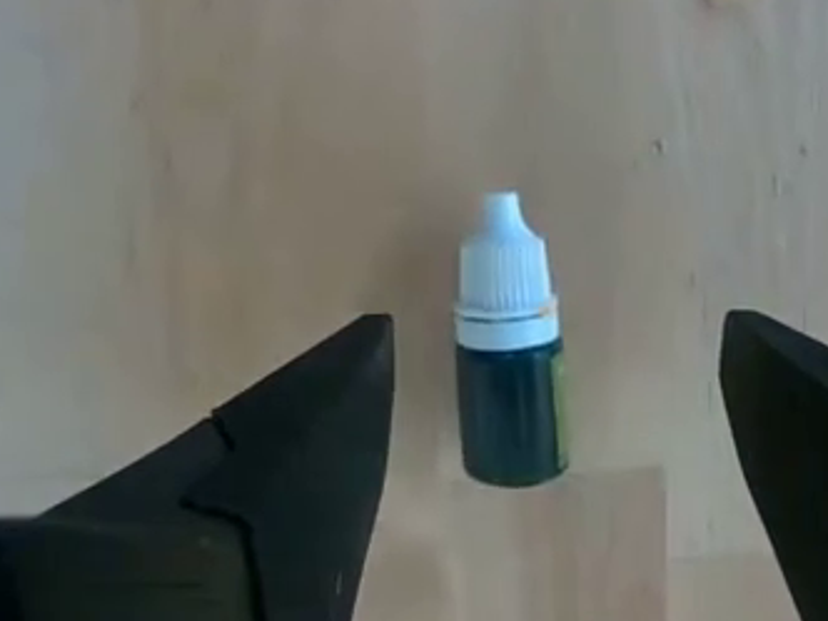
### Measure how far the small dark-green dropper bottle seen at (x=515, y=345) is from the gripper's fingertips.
Looks like 2.4 cm.

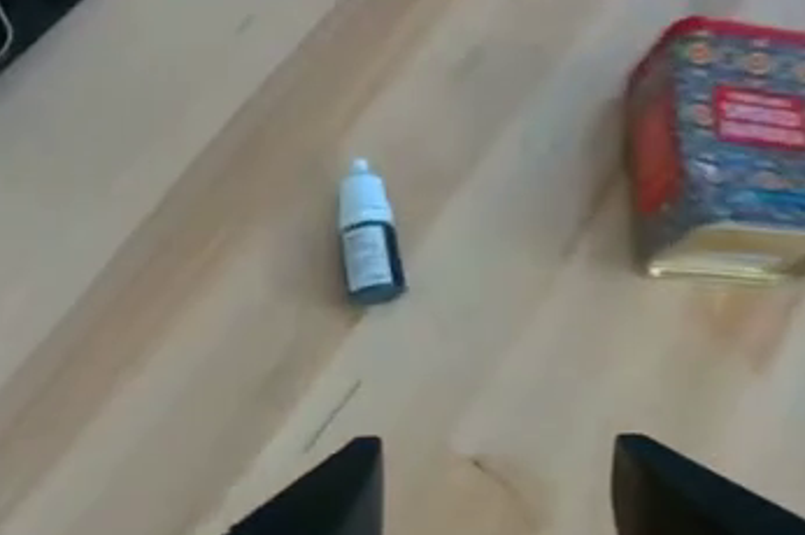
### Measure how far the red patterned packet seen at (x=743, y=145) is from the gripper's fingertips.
Looks like 19.0 cm.

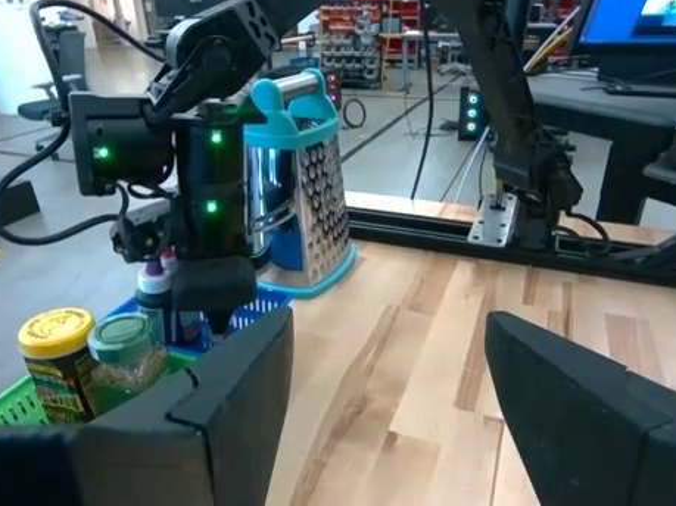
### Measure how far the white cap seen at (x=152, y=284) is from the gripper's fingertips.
Looks like 36.4 cm.

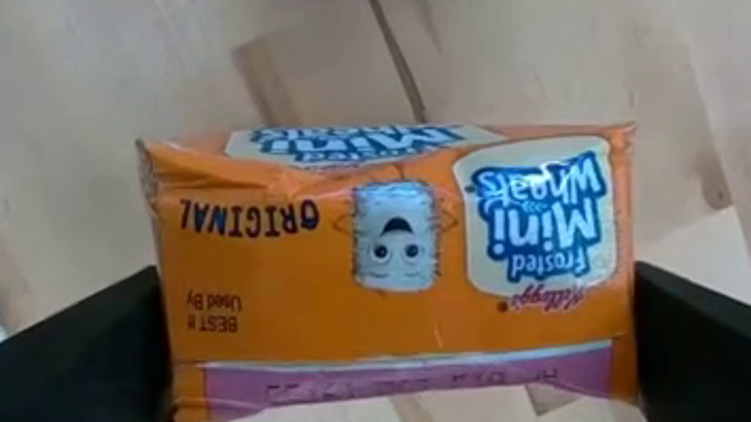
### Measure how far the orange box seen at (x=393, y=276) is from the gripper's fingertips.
Looks like 2.3 cm.

